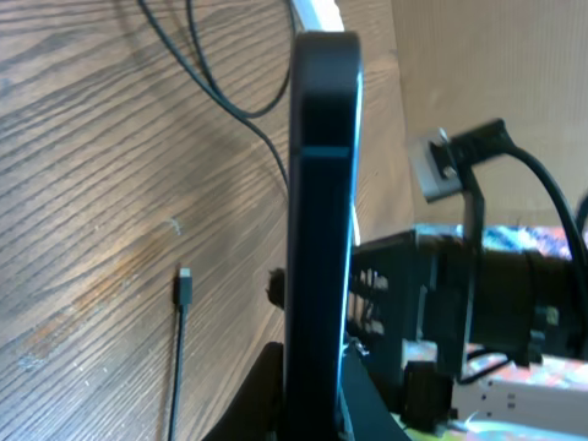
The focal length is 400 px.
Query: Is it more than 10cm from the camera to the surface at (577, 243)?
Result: Yes
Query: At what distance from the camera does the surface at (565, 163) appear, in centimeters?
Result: Approx. 84.1cm
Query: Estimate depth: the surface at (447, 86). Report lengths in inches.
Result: Approx. 34.0in
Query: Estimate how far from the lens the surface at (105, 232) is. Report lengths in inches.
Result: Approx. 9.7in
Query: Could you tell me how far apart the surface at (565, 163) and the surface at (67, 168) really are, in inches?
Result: Approx. 37.0in
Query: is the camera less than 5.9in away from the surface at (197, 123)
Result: No
